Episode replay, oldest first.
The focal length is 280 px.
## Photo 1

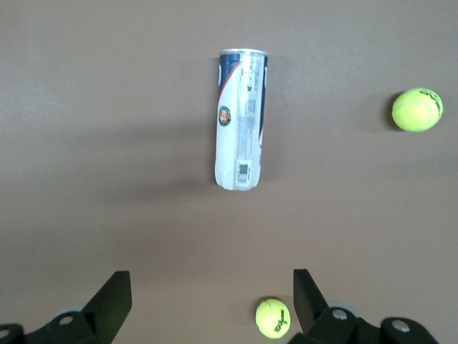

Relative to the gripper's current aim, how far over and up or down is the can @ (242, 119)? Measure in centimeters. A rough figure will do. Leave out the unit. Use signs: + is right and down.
+3, -11
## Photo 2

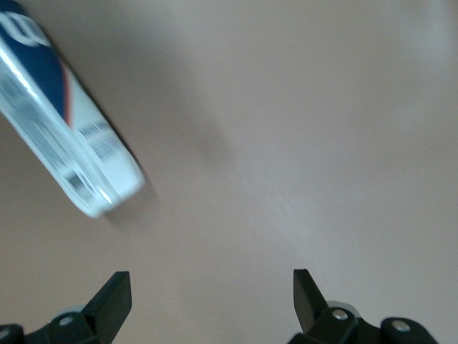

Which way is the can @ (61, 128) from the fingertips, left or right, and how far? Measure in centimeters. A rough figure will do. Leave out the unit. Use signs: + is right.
-14
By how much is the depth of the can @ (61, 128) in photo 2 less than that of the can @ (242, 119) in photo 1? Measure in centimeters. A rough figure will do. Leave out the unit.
16
